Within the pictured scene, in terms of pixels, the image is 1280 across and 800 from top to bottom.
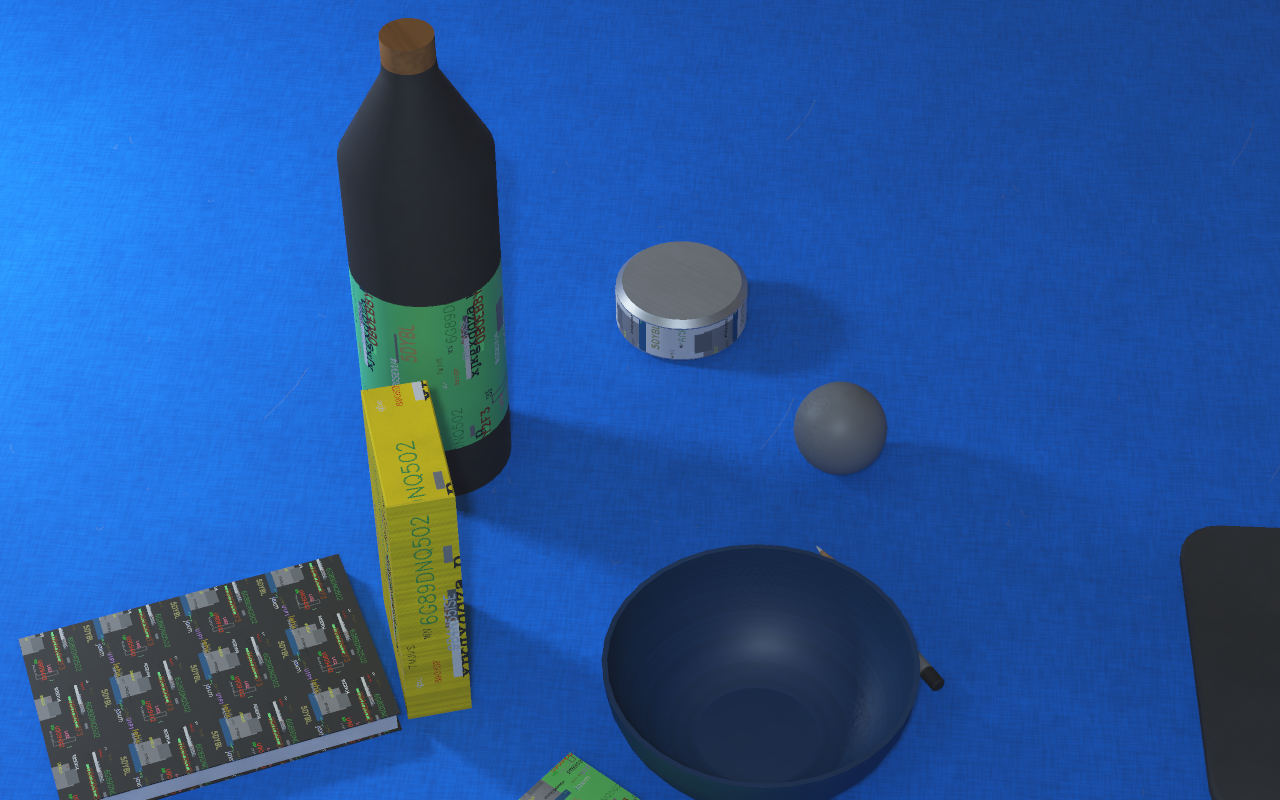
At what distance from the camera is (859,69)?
1857 mm

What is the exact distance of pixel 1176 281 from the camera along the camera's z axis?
1.685 metres

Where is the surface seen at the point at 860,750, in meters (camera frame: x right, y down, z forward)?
(0.120, 0.190, 1.381)

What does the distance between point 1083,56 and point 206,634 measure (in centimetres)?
80.8

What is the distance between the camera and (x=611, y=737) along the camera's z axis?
140.9 centimetres

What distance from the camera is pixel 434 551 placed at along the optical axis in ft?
4.366

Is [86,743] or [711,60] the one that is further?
[711,60]

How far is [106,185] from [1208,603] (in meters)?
0.804

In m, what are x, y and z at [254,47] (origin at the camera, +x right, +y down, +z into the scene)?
(-0.285, -0.261, 1.880)

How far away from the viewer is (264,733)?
1.394m

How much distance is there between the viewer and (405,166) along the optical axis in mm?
1378

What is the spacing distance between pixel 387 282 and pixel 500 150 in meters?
0.380

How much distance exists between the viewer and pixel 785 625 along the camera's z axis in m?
1.436

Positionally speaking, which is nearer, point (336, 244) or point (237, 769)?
point (237, 769)

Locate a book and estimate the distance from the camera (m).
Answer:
(208, 685), 1.418 m

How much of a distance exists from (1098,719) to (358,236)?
0.493 m

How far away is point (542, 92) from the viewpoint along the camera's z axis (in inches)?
72.37

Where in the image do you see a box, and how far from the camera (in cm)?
[418, 547], 132.6 cm

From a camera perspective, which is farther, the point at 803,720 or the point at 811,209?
the point at 811,209
